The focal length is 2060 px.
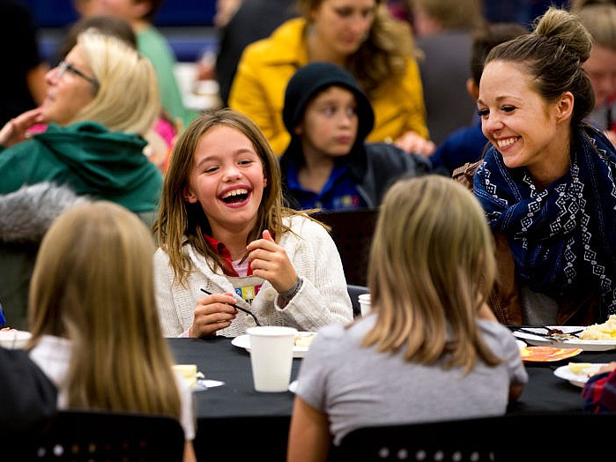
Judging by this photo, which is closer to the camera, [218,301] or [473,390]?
[473,390]

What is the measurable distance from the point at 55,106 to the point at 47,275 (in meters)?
5.79

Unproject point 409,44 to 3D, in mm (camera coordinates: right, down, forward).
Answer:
(591, -1087, 12035)

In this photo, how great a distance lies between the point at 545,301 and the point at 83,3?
35.6ft

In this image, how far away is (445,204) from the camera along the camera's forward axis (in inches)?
170

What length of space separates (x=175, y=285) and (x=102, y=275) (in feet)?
7.77

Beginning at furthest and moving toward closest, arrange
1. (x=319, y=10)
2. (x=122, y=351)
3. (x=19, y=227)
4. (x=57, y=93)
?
(x=319, y=10)
(x=57, y=93)
(x=19, y=227)
(x=122, y=351)

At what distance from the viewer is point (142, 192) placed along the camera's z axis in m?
9.12

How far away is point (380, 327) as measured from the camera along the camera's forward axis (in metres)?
4.30

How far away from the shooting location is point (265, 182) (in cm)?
693

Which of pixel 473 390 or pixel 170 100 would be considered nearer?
pixel 473 390

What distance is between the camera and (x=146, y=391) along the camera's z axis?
413 cm

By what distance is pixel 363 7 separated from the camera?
11.5m

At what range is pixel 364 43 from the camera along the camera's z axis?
1188 cm

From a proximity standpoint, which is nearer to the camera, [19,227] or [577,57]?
[577,57]

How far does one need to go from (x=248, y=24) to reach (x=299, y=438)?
33.3ft

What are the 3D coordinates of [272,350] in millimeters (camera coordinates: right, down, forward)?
(-84, 283, 4891)

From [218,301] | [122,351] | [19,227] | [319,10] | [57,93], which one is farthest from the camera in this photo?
[319,10]

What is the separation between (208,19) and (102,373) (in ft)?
71.0

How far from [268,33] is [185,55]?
10394 mm

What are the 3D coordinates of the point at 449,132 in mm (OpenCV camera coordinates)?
(912, -632, 13273)

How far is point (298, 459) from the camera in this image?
4446 millimetres

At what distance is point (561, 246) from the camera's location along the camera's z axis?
22.1 feet
